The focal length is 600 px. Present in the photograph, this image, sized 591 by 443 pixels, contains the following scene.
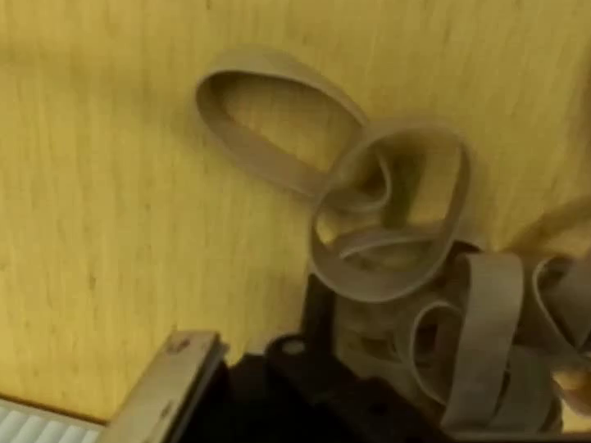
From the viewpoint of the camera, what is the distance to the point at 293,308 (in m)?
0.181

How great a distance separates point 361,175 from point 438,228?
0.084 feet

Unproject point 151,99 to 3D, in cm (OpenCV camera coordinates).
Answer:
(-3.5, -3.0, 15.7)

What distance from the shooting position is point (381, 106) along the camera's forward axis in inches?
5.88

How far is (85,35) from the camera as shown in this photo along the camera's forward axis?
15.2 centimetres

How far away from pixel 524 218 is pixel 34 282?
14.3 centimetres

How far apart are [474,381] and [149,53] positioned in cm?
11.2

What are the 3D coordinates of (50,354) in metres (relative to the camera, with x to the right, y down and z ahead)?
(-0.077, 0.042, 0.200)

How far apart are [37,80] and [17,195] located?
0.034 m

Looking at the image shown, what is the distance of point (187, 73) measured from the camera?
152 millimetres

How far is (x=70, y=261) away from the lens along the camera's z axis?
182 millimetres

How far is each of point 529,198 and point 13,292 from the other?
0.153 m

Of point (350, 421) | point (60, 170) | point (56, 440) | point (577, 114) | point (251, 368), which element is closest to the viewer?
point (350, 421)

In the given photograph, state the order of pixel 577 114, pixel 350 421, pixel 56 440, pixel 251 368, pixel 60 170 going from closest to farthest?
pixel 350 421 → pixel 251 368 → pixel 577 114 → pixel 60 170 → pixel 56 440

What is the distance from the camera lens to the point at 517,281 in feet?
0.457

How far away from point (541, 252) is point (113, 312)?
12.8 cm

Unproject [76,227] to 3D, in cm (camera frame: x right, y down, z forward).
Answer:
(-6.0, 0.2, 17.7)

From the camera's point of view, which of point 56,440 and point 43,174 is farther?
point 56,440

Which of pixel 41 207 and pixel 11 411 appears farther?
pixel 11 411

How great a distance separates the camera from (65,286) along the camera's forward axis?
0.187 meters

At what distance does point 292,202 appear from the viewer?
16.5 cm

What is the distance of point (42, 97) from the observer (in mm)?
160

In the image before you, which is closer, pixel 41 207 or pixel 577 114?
pixel 577 114
